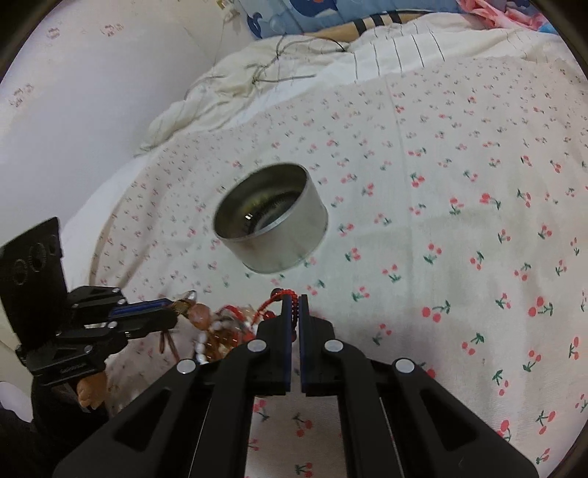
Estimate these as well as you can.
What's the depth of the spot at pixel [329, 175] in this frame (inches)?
9.5 in
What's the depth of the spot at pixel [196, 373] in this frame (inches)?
2.4 in
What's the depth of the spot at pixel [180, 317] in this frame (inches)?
8.8 in
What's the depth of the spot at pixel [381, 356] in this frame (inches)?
4.5 in
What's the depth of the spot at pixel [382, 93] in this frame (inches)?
10.9 in
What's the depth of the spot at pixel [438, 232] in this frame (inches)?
5.2 in
